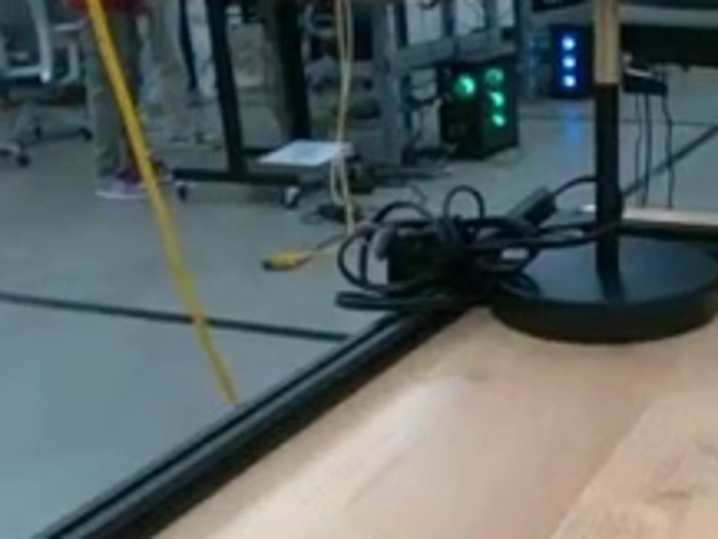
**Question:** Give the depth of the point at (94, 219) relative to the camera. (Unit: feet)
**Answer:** 16.2 ft

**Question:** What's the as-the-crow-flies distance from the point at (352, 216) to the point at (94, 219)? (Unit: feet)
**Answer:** 3.5 ft

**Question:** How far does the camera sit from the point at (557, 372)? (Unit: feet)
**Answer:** 2.0 ft

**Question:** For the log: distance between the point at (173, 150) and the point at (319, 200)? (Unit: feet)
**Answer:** 3.7 ft

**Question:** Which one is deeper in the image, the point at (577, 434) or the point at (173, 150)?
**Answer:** the point at (173, 150)

